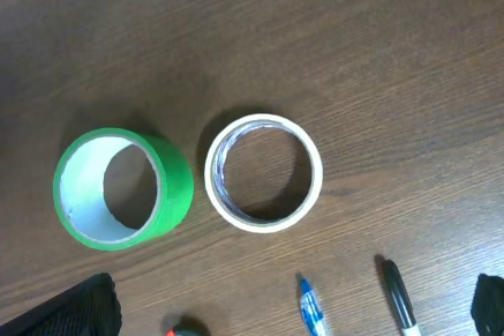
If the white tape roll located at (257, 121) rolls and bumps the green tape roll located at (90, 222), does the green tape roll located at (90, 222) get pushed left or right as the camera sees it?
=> left
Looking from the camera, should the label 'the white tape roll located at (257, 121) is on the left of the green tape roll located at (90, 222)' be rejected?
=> yes
